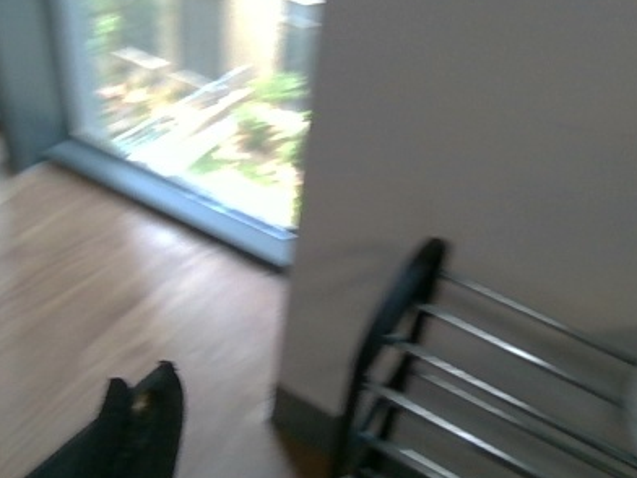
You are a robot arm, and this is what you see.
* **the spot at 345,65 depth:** 64 centimetres
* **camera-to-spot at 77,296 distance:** 127 centimetres
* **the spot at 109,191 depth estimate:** 156 centimetres
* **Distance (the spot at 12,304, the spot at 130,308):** 21 centimetres
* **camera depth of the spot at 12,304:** 123 centimetres
